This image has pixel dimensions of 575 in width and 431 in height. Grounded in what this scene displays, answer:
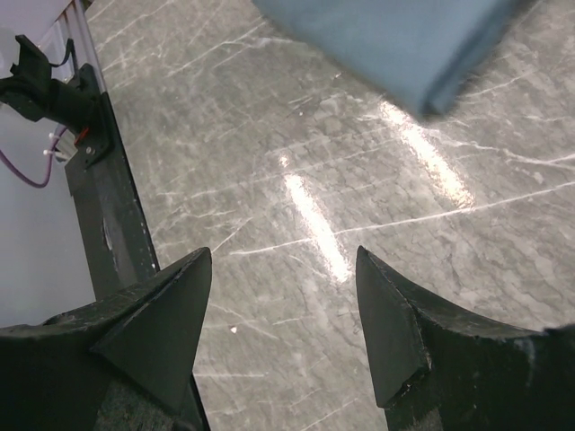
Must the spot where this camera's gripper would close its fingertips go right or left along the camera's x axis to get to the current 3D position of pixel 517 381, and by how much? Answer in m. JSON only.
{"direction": "right", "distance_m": 0.034}

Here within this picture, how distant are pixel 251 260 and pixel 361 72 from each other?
8.91 inches

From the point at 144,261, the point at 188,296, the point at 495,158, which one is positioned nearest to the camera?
the point at 188,296

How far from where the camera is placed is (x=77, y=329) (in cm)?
6.5

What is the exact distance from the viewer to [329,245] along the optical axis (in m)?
0.344

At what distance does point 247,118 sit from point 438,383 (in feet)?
1.302

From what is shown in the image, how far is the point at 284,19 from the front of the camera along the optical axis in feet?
1.343

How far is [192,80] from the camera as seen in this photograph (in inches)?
19.09

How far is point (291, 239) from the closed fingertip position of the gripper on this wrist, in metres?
0.215

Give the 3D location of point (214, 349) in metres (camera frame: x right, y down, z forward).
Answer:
(-0.088, 0.149, 0.385)

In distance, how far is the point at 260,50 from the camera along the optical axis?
1.424ft

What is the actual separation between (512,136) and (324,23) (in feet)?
0.712

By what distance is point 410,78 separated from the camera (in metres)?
0.313

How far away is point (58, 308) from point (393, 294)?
59.5cm

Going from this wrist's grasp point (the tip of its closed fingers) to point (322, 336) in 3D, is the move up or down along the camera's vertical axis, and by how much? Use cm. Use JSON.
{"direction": "down", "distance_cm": 9.6}

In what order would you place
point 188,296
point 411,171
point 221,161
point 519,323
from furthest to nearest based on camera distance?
point 221,161 > point 411,171 > point 519,323 > point 188,296

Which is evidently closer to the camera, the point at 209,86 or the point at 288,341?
the point at 288,341

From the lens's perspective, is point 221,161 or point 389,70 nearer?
point 389,70

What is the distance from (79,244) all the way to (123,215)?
106mm

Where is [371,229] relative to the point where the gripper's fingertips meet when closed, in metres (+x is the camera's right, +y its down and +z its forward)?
(0.077, -0.004, 0.178)

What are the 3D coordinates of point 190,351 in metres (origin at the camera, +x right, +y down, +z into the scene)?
(-0.036, 0.047, 0.120)

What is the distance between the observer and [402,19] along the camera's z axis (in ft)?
1.076

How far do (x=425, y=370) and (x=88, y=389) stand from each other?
0.209ft

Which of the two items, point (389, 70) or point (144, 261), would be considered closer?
point (389, 70)

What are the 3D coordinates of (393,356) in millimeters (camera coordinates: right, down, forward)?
(25, 37, 90)

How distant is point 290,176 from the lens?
37.9 cm

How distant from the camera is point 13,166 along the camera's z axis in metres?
0.675
